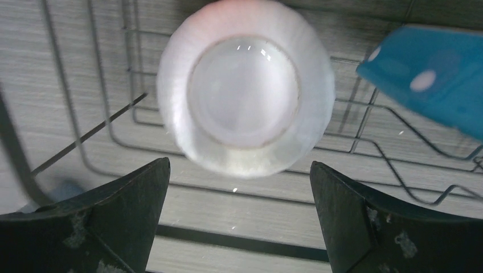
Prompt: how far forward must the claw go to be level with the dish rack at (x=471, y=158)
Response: 5.0cm.

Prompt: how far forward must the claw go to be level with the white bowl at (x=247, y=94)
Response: 1.0cm.

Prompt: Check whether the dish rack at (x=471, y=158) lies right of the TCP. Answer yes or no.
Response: Yes

